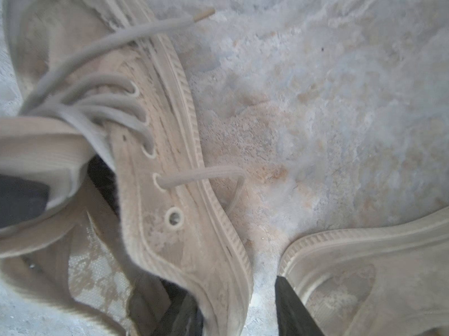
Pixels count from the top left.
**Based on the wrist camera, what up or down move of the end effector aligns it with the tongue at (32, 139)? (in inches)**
up by 3 in

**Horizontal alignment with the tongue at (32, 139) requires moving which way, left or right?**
left

